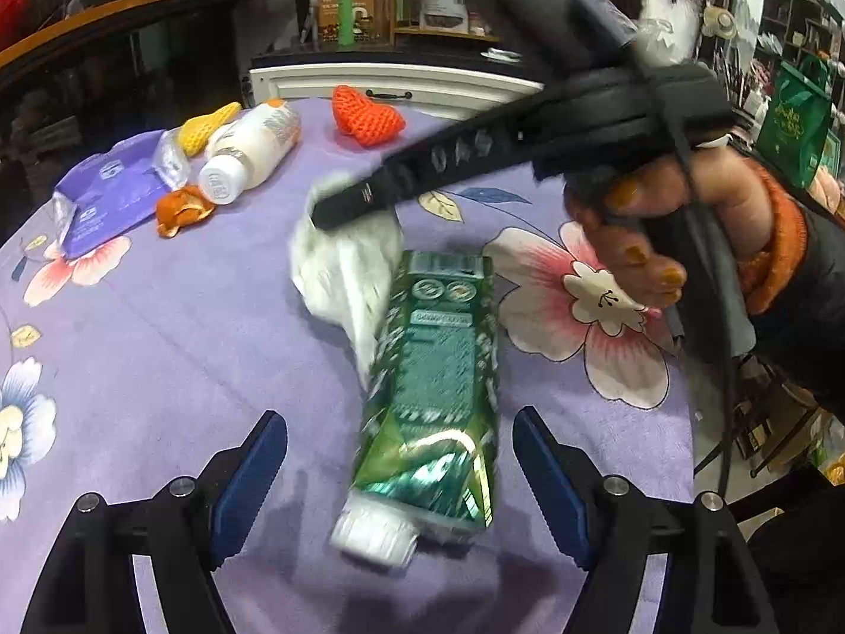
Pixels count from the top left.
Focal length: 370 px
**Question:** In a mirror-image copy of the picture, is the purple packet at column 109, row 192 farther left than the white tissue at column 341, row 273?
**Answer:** No.

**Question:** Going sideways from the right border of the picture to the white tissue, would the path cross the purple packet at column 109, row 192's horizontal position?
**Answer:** No.

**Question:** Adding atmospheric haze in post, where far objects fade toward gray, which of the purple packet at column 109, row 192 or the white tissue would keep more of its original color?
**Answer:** The white tissue.

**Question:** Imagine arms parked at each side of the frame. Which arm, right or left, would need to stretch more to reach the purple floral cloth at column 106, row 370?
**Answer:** Right.

